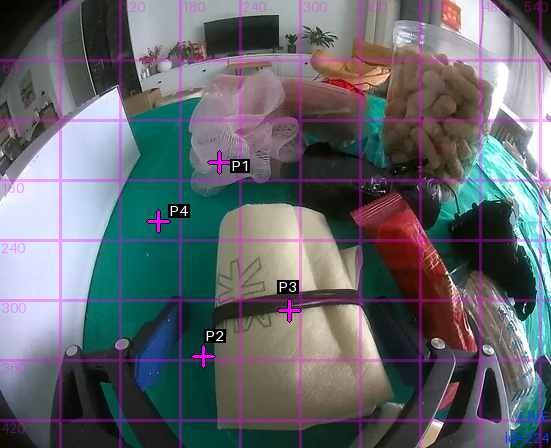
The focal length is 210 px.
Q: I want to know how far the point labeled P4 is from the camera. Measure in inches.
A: The depth is 5.6 inches.
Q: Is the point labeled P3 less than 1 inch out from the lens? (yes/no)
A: no
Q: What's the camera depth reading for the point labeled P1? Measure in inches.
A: The point labeled P1 sits about 4.9 inches away.
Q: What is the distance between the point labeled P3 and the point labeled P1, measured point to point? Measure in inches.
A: approx 3.9 inches
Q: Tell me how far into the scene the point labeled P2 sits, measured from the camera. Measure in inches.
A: Around 3.6 inches.
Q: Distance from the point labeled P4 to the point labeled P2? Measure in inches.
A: 4.1 inches or so.
